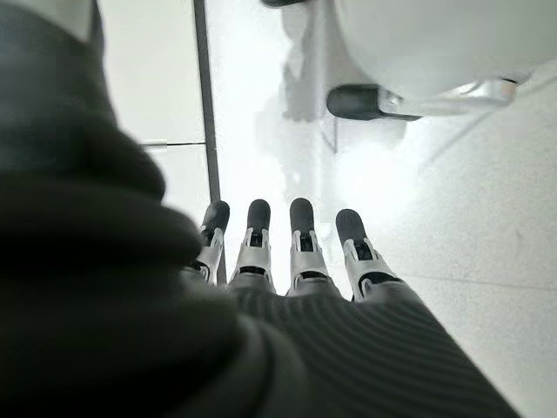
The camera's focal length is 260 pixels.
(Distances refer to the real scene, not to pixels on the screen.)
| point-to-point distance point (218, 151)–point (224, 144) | 1.0 inches |
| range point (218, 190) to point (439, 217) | 19.5 inches |
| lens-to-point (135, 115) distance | 15.5 inches |
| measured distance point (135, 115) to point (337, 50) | 15.8 inches |
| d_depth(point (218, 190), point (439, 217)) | 5.3 inches |
